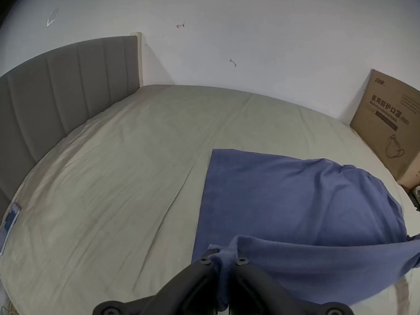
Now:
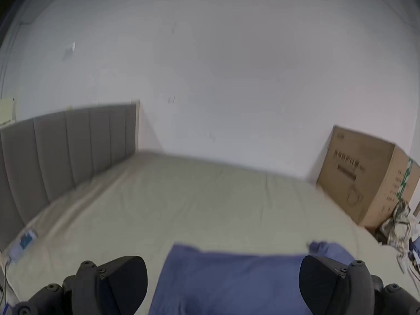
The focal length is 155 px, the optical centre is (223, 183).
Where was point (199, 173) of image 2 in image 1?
[221, 100]
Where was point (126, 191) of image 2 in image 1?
[128, 125]
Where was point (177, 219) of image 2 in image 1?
[200, 151]
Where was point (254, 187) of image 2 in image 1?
[290, 118]
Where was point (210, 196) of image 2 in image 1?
[240, 123]
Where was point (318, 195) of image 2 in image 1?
[355, 139]
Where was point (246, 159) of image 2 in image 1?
[274, 89]
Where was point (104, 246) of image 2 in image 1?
[94, 201]
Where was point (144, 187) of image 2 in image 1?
[151, 118]
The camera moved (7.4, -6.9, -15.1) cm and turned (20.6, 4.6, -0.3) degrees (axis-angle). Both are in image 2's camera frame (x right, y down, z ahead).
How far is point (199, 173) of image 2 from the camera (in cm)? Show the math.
Match in image 1: (221, 100)
Lens distortion: too large to triangulate
Depth ≈ 89.0 cm
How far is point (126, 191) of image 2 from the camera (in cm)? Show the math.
Match in image 1: (128, 125)
Lens distortion: too large to triangulate
Depth ≈ 58.1 cm
